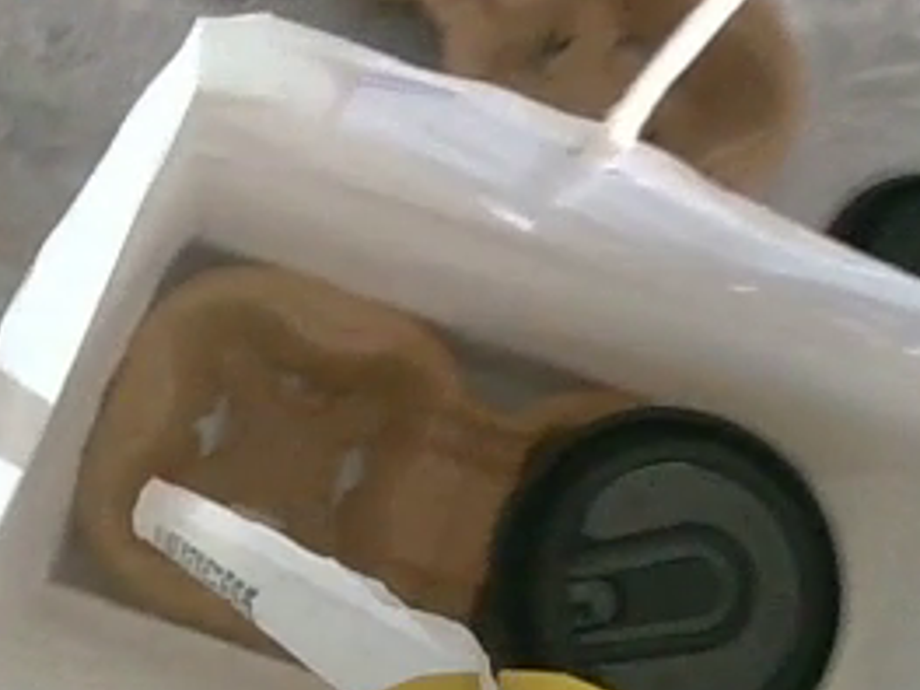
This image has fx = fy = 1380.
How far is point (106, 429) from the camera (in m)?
0.40
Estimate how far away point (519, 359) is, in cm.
43.0
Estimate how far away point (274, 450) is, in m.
0.45
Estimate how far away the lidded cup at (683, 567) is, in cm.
33.5
